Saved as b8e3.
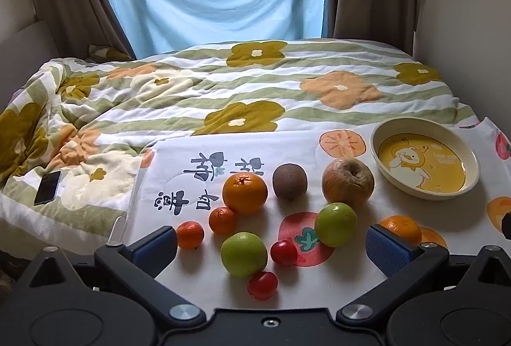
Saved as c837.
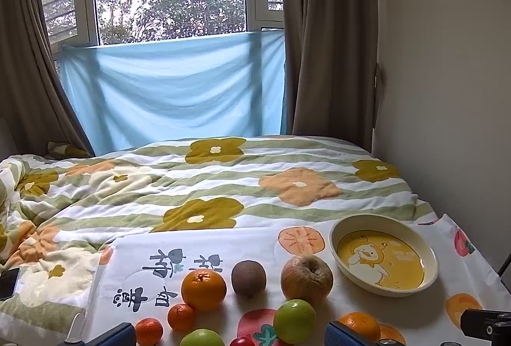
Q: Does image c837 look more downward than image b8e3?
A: no
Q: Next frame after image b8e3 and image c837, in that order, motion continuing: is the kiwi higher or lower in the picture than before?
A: lower
